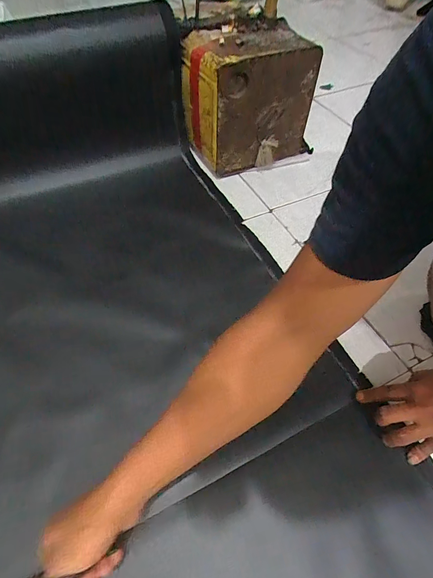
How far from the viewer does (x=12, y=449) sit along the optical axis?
1.400 feet

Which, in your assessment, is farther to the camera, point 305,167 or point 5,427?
point 305,167

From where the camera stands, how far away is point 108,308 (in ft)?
1.797

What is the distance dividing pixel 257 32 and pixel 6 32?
0.468 m

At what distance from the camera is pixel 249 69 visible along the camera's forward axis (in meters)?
0.610

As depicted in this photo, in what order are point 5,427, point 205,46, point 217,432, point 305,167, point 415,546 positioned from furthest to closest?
point 305,167 > point 205,46 > point 5,427 > point 415,546 > point 217,432

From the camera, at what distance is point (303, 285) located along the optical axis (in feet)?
0.970

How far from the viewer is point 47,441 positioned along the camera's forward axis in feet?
1.445

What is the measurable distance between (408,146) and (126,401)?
0.456 m

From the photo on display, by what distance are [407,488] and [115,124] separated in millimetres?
990

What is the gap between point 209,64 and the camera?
1.992 feet

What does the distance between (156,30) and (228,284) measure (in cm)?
56.3

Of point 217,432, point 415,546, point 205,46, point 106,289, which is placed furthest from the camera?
point 205,46

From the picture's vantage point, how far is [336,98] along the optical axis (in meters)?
1.046

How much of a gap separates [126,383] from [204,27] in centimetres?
71.0

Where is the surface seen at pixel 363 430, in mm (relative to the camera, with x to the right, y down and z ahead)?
(203, 195, 445)

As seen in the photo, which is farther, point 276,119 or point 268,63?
point 276,119

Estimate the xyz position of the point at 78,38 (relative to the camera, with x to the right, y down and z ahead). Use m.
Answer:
(-0.246, -0.446, 0.573)

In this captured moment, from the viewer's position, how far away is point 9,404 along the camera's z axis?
446mm

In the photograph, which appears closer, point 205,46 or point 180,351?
point 180,351

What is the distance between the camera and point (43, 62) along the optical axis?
1.801 ft

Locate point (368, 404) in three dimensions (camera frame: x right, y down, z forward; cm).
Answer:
(21.4, 16.3, 45.4)

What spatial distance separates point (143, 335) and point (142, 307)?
0.180ft
